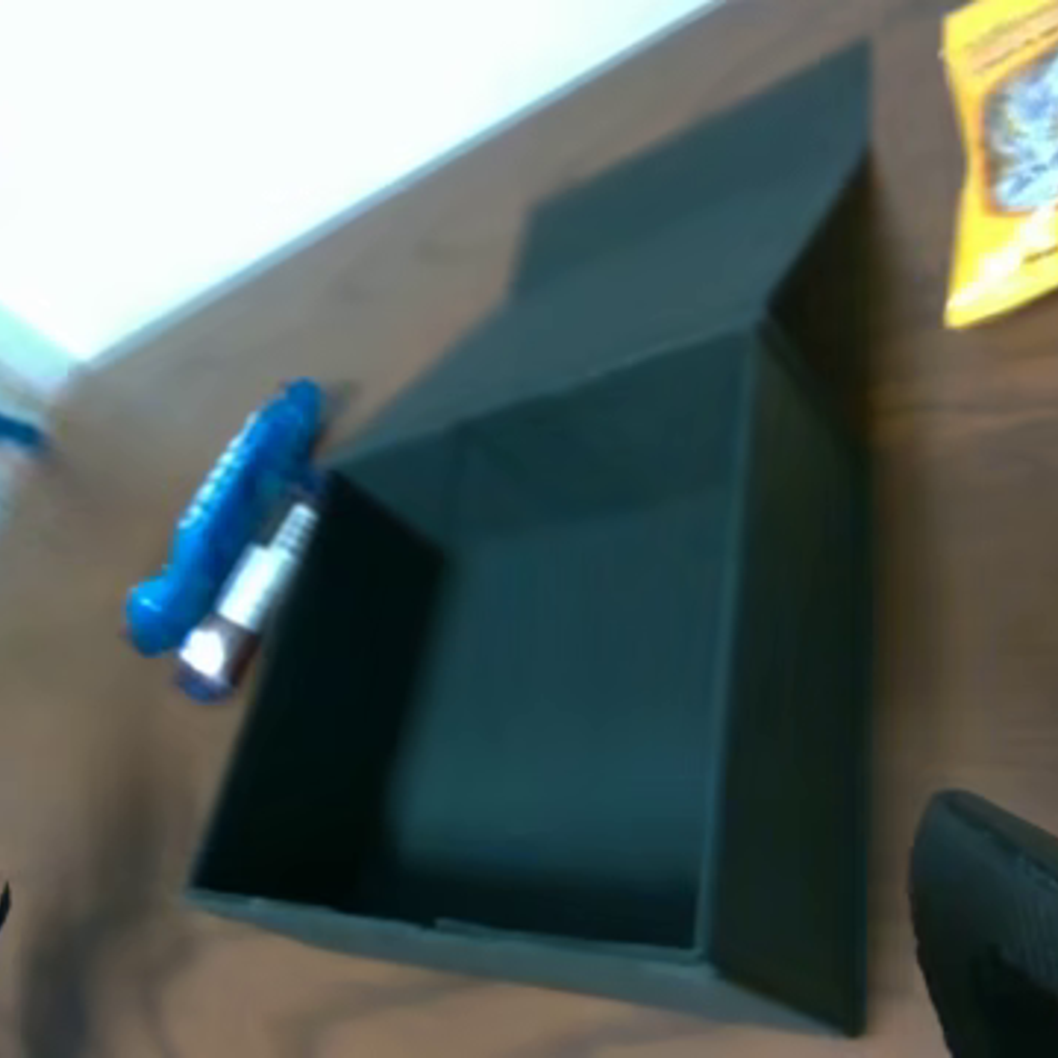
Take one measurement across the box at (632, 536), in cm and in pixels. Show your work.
Actual span ≈ 20.9 cm
Edge pixels: (319, 530), (865, 541)
Apparent span = √((865 - 319)² + (541 - 530)²) = 546 px
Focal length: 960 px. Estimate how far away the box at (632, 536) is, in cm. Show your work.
Distance = focal length · actual span / apparent span = 960 · 20.9 / 546 = 36.7 cm
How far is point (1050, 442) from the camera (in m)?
0.282
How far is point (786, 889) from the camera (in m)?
0.225
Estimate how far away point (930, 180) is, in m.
0.366
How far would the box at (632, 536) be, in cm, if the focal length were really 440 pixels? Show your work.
Distance = focal length · actual span / apparent span = 440 · 20.9 / 546 = 16.8 cm
